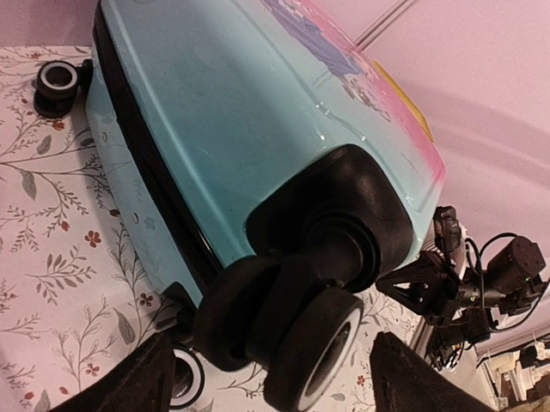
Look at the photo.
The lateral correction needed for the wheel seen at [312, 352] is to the right.
